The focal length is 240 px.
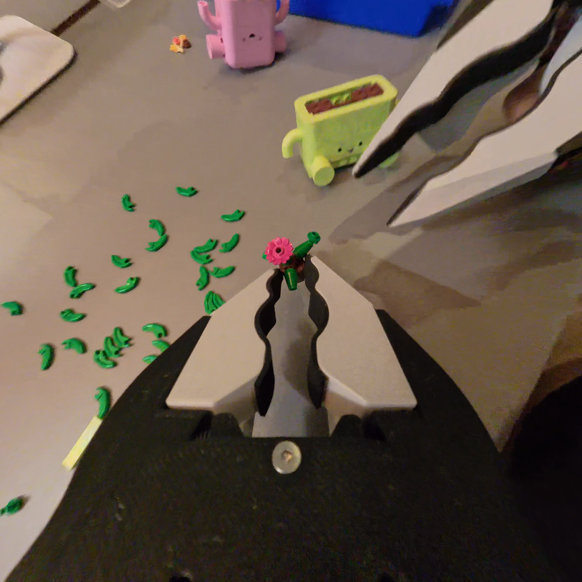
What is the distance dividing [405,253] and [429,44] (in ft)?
0.713

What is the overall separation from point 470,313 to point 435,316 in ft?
0.071

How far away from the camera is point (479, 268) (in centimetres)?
16.5

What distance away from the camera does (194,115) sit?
0.235m

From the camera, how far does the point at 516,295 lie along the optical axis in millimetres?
157

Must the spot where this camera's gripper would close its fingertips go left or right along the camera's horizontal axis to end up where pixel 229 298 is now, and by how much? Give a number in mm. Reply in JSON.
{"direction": "left", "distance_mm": 45}

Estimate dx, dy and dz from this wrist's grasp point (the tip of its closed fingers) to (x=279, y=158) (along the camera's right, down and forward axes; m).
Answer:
(-0.010, -0.099, 0.057)

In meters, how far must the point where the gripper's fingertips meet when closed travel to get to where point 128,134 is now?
0.226

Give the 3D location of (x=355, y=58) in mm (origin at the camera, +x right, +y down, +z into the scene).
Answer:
(61, -223, 234)

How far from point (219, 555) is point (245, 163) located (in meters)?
0.233

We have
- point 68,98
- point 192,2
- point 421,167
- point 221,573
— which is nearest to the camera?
point 221,573

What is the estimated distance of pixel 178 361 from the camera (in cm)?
7.6

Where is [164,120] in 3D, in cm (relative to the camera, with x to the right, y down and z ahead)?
(-12.3, -16.6, 23.8)

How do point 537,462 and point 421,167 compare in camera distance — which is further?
point 421,167

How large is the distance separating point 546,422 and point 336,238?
0.551ft

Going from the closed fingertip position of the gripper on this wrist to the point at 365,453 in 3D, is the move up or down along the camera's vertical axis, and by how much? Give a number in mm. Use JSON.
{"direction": "down", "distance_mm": 48}

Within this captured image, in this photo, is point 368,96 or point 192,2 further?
point 192,2

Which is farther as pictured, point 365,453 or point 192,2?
point 192,2

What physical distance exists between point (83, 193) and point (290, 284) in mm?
224

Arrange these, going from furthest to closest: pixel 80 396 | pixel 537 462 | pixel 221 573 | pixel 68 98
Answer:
pixel 68 98 → pixel 80 396 → pixel 537 462 → pixel 221 573

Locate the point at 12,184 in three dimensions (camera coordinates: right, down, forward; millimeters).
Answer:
(-267, -102, 234)

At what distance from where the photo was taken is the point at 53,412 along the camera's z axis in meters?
0.167

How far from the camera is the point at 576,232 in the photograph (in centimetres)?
16.4

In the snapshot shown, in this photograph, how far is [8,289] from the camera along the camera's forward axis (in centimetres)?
20.0

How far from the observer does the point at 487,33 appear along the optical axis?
10.8cm

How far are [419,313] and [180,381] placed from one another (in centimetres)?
14.8

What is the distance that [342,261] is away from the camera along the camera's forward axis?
0.580ft
